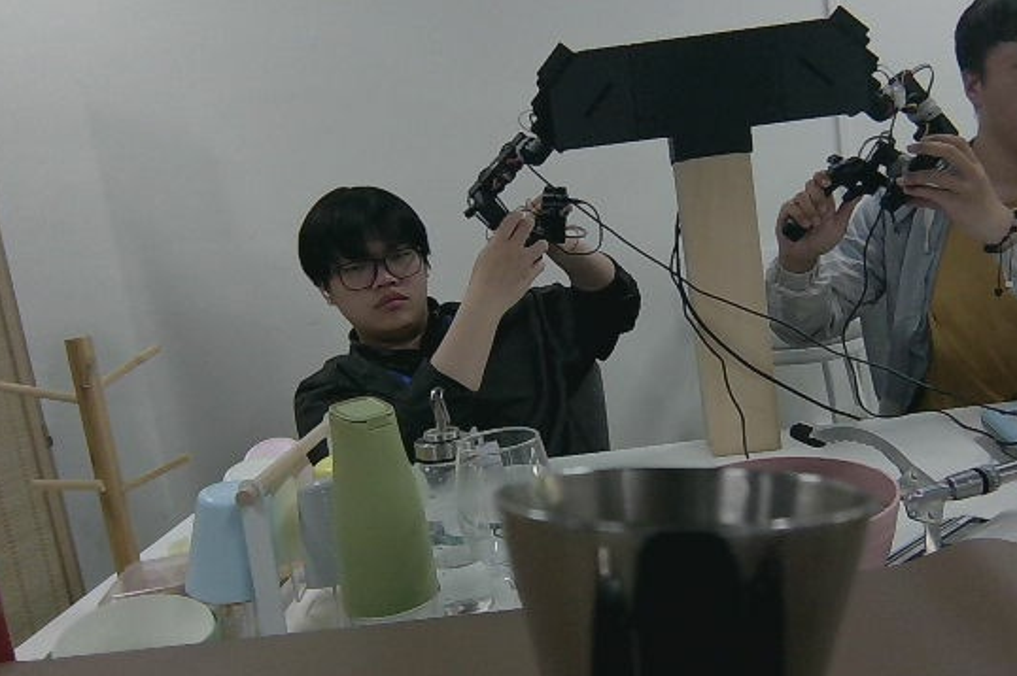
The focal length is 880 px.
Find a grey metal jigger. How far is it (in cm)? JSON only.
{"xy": [683, 590], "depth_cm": 20.5}
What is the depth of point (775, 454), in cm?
115.8
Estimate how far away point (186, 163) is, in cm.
234.6
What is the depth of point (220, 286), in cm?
239.3
